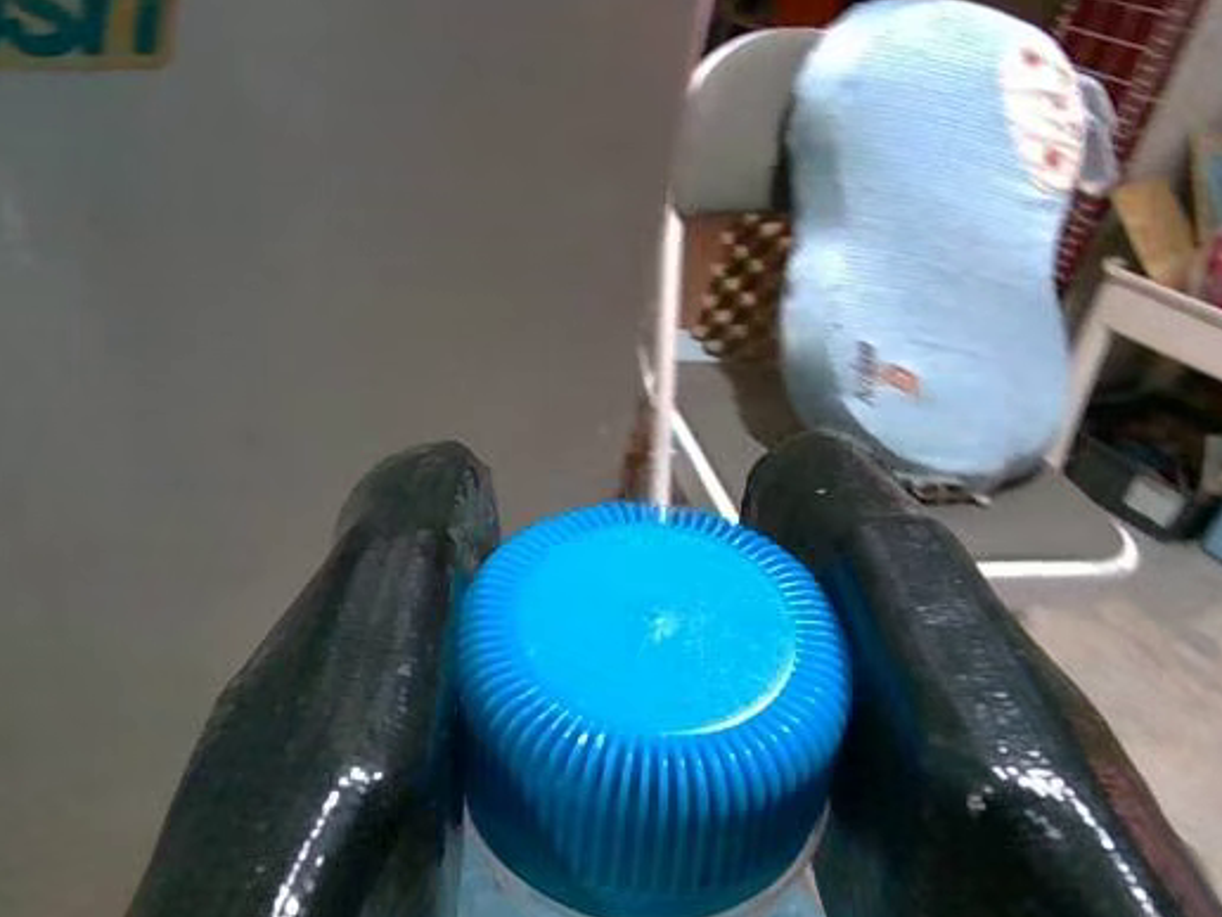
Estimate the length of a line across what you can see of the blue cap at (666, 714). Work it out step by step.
Actual size ≈ 2.7 cm
Opposite edges: (465, 714), (846, 714)
Apparent size = 846 − 465 = 381 px
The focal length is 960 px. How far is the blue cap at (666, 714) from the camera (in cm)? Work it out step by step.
Distance from the camera = focal length × actual size ÷ apparent size = 960 × 2.7 ÷ 381 = 6.8 cm
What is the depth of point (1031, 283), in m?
0.927
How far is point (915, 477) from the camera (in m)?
0.857
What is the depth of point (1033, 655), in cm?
6.4
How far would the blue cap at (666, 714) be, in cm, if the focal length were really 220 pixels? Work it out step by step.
Distance from the camera = focal length × actual size ÷ apparent size = 220 × 2.7 ÷ 381 = 1.6 cm
